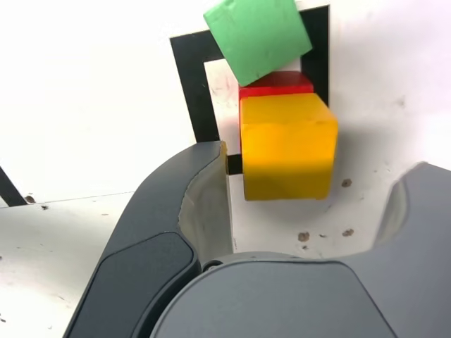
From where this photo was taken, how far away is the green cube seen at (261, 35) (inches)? 5.2 in.
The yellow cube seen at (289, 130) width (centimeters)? 4.0 cm.
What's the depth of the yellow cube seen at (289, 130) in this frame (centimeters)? 11.8 cm.
